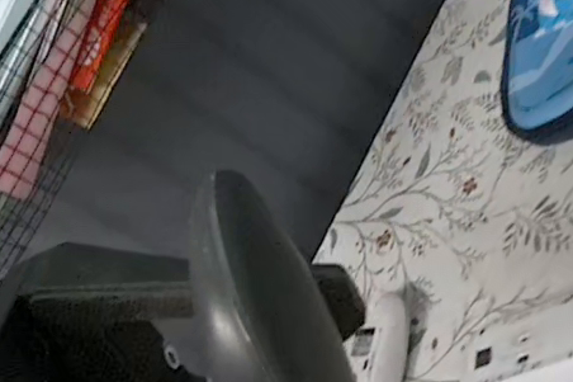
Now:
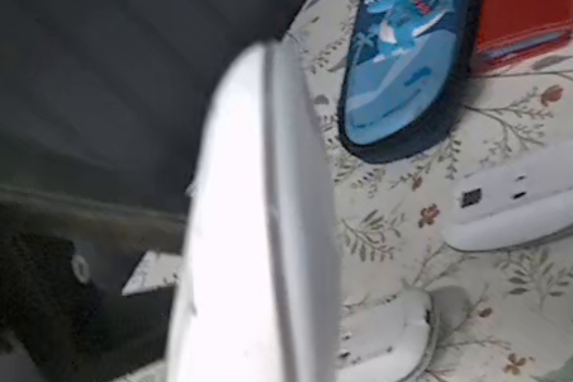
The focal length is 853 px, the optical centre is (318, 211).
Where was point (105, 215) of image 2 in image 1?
moved
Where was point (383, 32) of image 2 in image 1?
[543, 3]
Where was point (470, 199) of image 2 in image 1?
out of view
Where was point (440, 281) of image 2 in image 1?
out of view
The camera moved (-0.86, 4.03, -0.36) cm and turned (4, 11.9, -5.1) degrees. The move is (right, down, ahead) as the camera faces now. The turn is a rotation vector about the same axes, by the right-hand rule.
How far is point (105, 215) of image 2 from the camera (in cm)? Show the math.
In image 1: it moved, so can't triangulate
Depth by eye ≈ 16.9 cm
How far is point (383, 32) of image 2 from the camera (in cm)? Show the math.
In image 1: (543, 3)
Lens distortion: small, but non-square pixels can throw off triangulation
Depth by eye ≈ 64.0 cm
